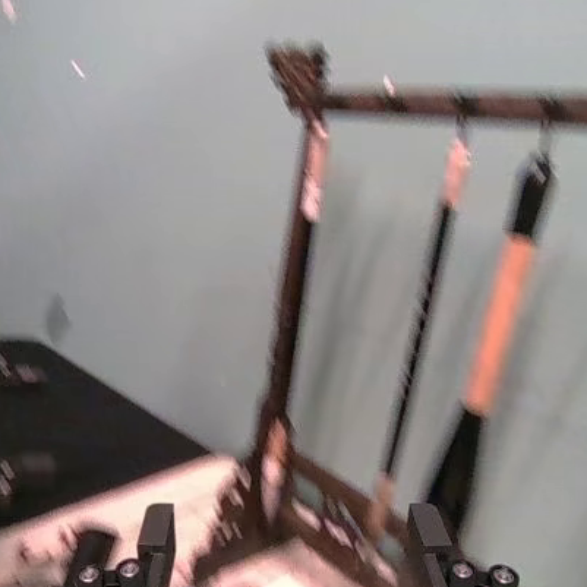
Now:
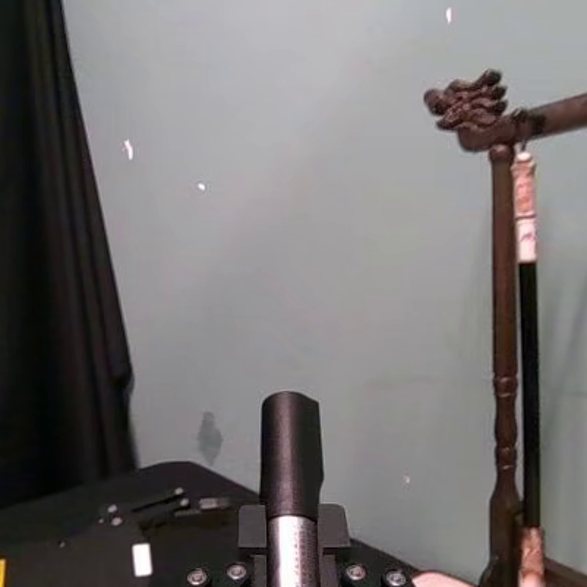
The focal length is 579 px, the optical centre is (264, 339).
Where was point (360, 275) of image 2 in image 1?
[210, 194]
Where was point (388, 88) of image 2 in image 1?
[259, 24]
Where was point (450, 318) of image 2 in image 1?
[275, 248]
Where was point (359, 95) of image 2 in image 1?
[233, 22]
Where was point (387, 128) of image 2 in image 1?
[252, 61]
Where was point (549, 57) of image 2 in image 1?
[387, 38]
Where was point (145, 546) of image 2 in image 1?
out of view
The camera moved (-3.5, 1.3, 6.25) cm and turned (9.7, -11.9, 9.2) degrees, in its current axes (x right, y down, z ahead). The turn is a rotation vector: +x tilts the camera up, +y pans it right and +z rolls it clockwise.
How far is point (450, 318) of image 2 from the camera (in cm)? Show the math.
Same point in image 1: (275, 248)
Lens distortion: small
Corrected for the turn = (275, 248) rotated by (-9.7, 11.9, -9.2) degrees = (389, 335)
Parallax in x = 389 - 450 = -61 px
Pixels from centre = 389 - 264 = 125 px
Depth = (focal length * move right - pixels from centre * move ahead) / parallax = (579 * (-3.5) - 125 * 6.25) / (-61) = (-2026.5 - 781.25) / (-61) = -2807.75 / (-61) = 46.0 cm
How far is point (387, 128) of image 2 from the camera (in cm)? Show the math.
Same point in image 1: (252, 61)
Lens distortion: small
Corrected for the turn = (252, 61) rotated by (-9.7, 11.9, -9.2) degrees = (335, 167)
Parallax in x = 335 - 387 = -52 px
Pixels from centre = 335 - 264 = 71 px
Depth = (focal length * move right - pixels from centre * move ahead) / parallax = (579 * (-3.5) - 71 * 6.25) / (-52) = (-2026.5 - 443.75) / (-52) = -2470.25 / (-52) = 47.5 cm
